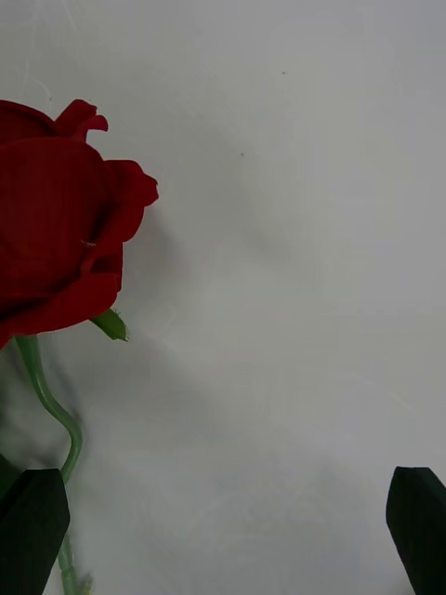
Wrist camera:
The range from the camera to the spot at pixel x=380, y=272 is 16.2 cm.
From the lens, the spot at pixel x=308, y=313 is about 16.1 cm away.
In camera coordinates, the spot at pixel x=242, y=255 has a depth of 15.5 cm.
Going straight from the spot at pixel x=380, y=272 to the spot at pixel x=242, y=255 covers 6.3 cm.
